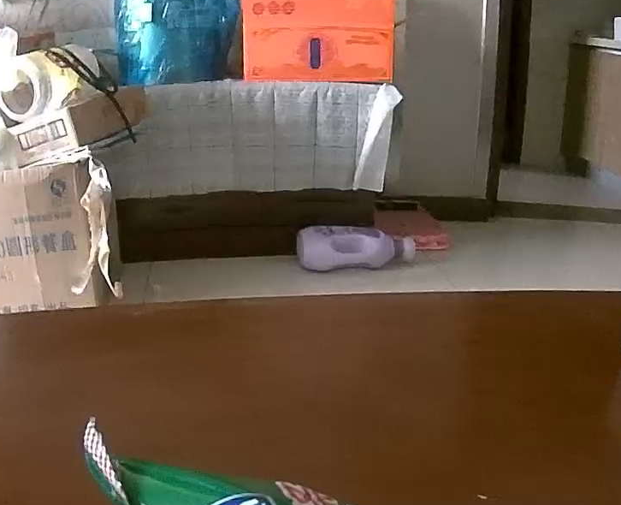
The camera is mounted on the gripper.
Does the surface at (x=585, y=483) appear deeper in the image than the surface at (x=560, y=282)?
No.
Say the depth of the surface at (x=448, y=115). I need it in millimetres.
Somewhere near 2187 mm.
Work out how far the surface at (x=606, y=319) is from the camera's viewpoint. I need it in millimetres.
I'd say 432 mm.
